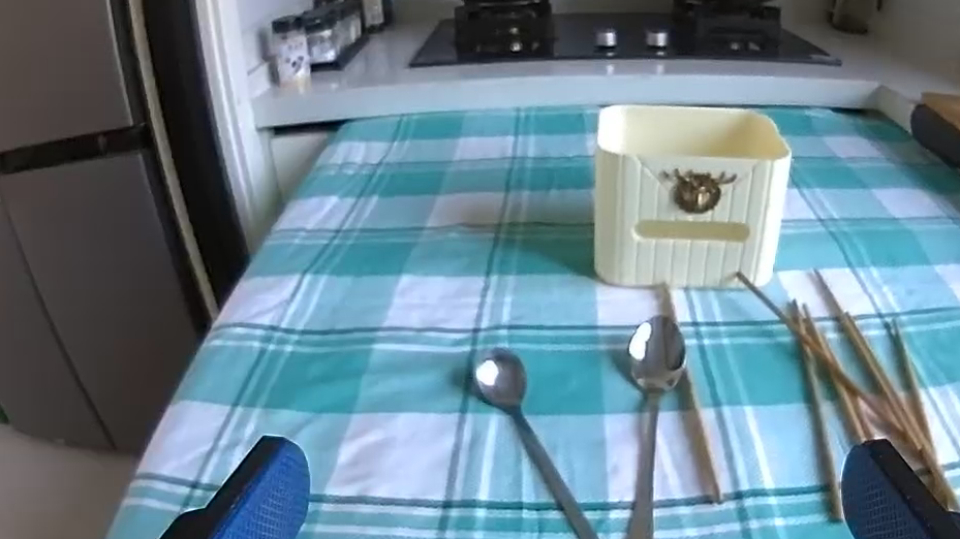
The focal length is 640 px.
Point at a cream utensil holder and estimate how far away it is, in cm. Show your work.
Pixel: (688, 182)
Endpoints: (596, 195), (785, 198)
Size in the image = √((785 - 596)² + (198 - 195)²) = 189 px
Actual size ≈ 15.7 cm
Depth = focal length · actual size / size in the image = 640 · 15.7 / 189 = 53.2 cm
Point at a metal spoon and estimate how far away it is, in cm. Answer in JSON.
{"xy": [659, 345], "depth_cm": 46.4}
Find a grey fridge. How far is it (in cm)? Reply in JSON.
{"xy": [86, 210], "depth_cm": 90.2}
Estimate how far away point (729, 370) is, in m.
0.466
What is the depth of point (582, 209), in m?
0.685
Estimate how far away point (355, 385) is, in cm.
45.1
